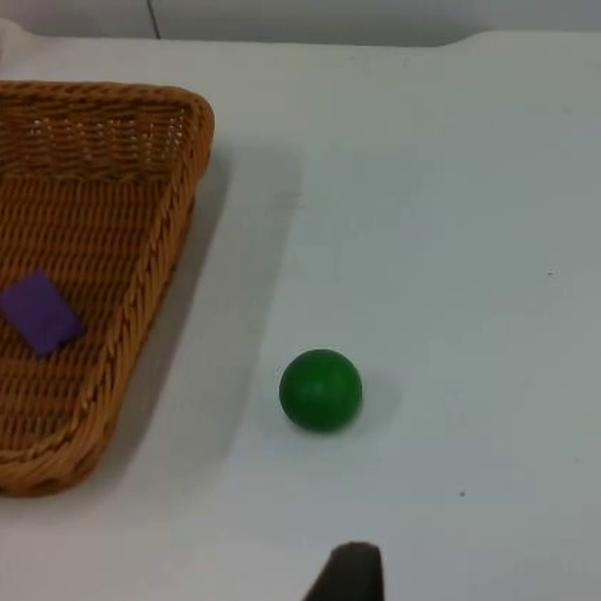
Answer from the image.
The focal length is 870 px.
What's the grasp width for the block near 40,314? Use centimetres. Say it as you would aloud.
Three centimetres.
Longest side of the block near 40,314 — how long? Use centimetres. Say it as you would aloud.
Four centimetres.
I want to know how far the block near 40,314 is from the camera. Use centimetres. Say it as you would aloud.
Forty-nine centimetres.
